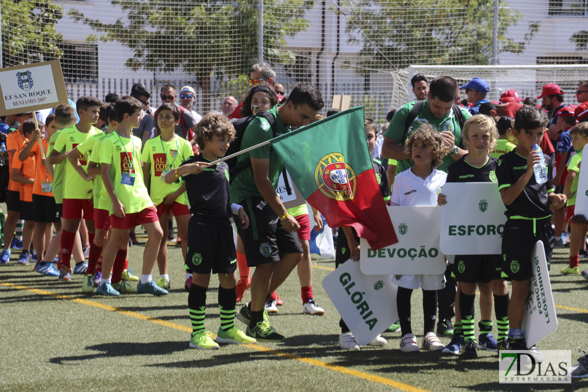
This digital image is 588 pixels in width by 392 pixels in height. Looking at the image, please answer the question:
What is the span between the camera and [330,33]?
115 feet

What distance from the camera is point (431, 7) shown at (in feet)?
110

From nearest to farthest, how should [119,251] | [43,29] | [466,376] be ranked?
1. [466,376]
2. [119,251]
3. [43,29]

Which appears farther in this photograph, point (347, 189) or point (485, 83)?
point (485, 83)

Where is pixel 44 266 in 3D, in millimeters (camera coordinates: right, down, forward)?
(-3016, 849, 16393)

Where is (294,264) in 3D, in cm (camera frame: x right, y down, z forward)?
(1, 55, 1083)

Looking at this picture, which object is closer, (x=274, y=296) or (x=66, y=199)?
(x=274, y=296)

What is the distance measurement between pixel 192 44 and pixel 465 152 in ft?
70.0

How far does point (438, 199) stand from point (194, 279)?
1949mm

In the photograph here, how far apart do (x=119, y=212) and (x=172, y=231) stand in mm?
10238

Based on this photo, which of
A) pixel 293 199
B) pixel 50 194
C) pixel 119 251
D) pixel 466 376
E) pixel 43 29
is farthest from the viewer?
pixel 43 29

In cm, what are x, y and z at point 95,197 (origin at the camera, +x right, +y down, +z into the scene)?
(-216, 1, 1477)

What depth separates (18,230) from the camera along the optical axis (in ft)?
69.5

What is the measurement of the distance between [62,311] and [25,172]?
19.6 ft

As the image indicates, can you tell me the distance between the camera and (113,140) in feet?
44.7

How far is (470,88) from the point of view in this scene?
779 inches

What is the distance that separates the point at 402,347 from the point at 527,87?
957 inches

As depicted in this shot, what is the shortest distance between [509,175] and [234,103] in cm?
1462

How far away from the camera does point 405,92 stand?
30266mm

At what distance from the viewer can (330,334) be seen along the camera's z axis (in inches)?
433

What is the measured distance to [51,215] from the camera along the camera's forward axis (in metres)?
17.3

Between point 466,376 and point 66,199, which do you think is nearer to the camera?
point 466,376

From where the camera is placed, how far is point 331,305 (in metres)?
13.4
